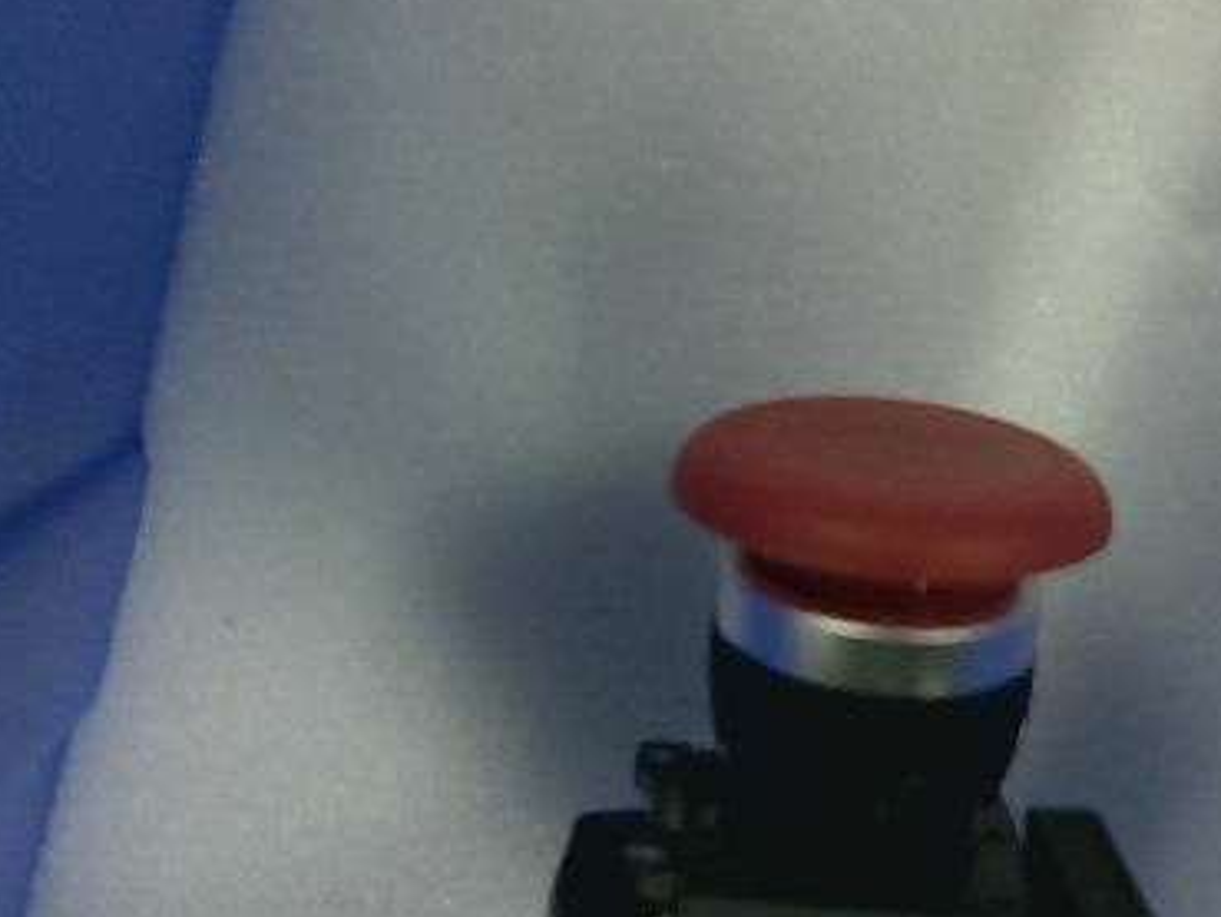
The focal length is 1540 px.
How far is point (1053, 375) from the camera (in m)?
0.169
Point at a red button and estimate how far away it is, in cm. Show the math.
Location: (888, 498)
Edge pixels: (672, 482), (1105, 536)
Size in the image = sqrt((1105 - 672)^2 + (536 - 482)^2) = 436 px
Actual size: about 4.1 cm
Distance from the camera = focal length * actual size / size in the image = 1540 * 4.1 / 436 = 14.5 cm
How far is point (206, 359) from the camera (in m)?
0.171
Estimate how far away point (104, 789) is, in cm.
18.2
